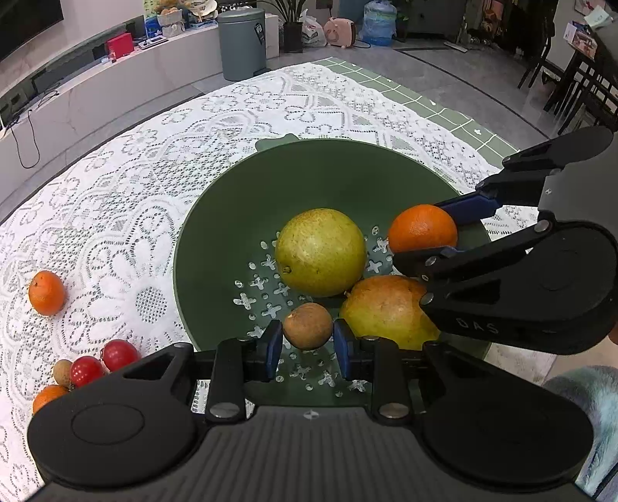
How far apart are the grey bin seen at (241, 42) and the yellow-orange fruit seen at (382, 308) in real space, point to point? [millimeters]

Roughly 1525 mm.

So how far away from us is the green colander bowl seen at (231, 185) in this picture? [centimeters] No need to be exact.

I'd estimate 19 cm.

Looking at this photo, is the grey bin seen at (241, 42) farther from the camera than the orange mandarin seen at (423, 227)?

yes

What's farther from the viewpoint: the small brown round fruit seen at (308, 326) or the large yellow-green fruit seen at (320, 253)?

The large yellow-green fruit lies farther out.

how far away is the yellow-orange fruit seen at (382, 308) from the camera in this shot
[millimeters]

Somewhere near 166 mm.

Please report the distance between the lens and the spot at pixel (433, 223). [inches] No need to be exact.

Close to 6 in.

